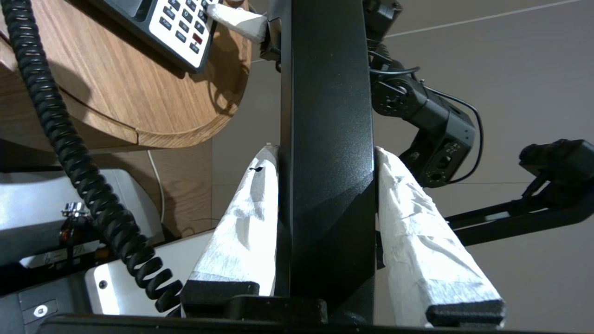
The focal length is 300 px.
| the point at <81, 294> depth estimate | 35.5 cm |
| the point at <419, 54> vs the point at <100, 86> closest | The point at <100, 86> |
| sensor-to-point at <180, 226> distance | 119.0 cm |
| the point at <77, 105> depth from viewpoint | 25.8 cm |
| estimated 3D distance, the point at <419, 54> to the point at <100, 86> | 98.0 cm |
